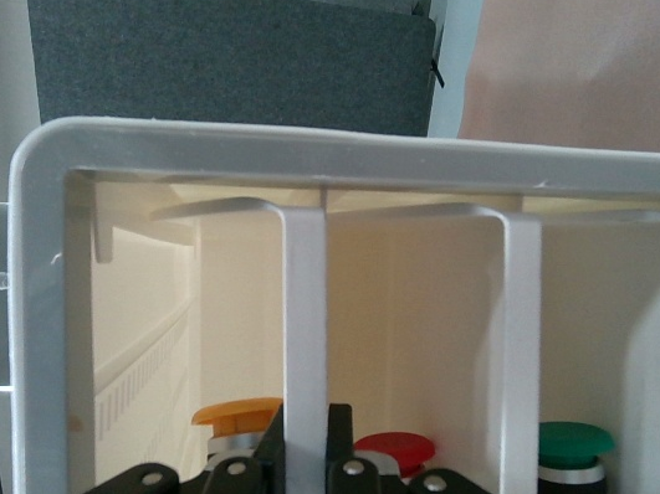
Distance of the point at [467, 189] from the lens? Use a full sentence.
The estimated depth of the point at [467, 189] from the camera is 13.9 cm.

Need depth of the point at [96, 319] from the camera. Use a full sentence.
The point at [96, 319] sits 15.3 cm from the camera.

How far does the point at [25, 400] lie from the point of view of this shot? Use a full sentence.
The distance between the lens and the point at [25, 400] is 11.7 cm.

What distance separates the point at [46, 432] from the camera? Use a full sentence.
Seen from the camera, the point at [46, 432] lies at a depth of 11.8 cm.

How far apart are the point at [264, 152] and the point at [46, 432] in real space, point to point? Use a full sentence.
The 3D distance between the point at [264, 152] and the point at [46, 432] comes to 8.8 cm.

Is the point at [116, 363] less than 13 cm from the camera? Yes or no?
No.

